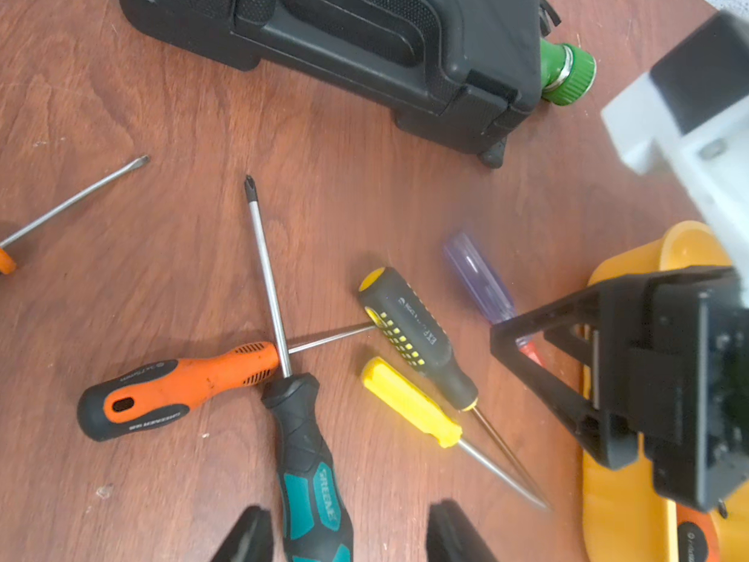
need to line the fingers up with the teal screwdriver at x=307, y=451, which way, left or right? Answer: left
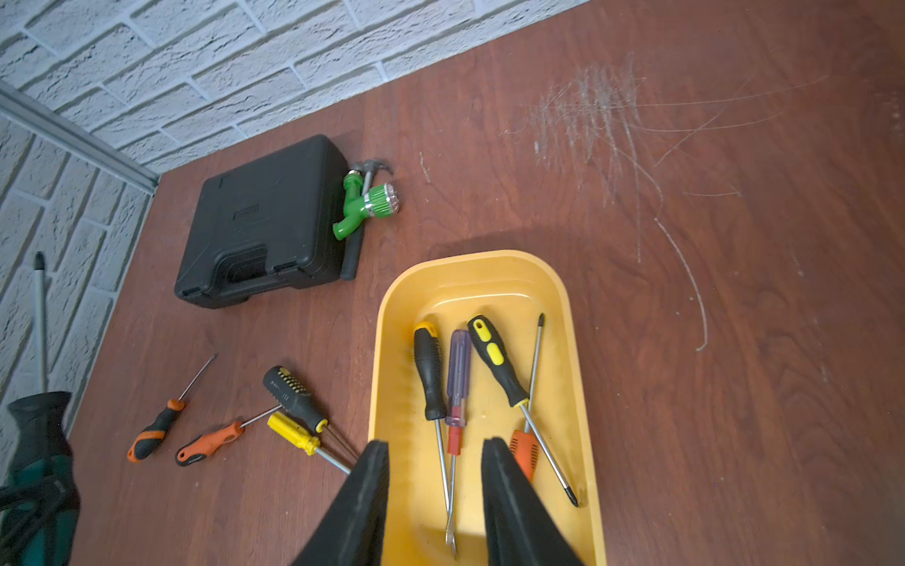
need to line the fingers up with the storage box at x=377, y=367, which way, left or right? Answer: left
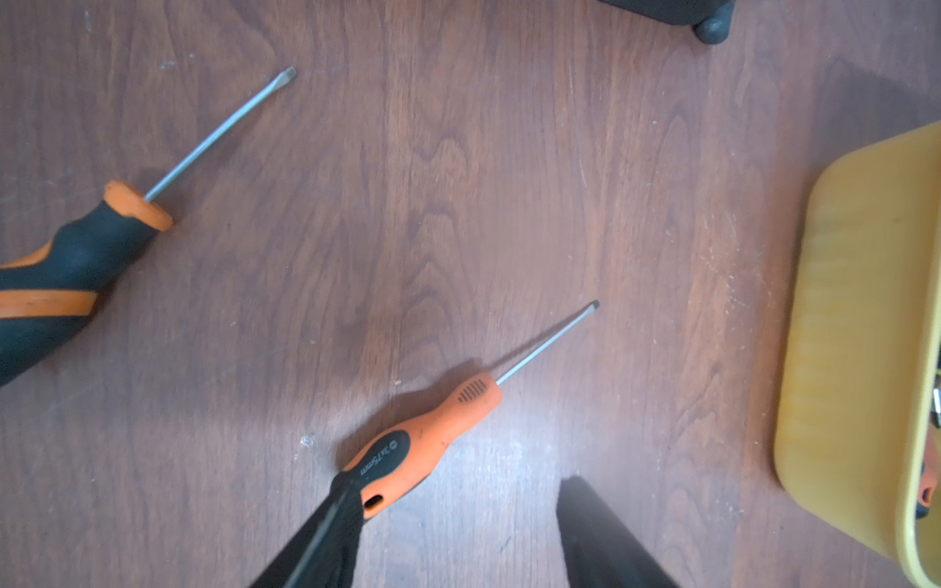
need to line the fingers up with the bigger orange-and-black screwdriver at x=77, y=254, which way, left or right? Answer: left
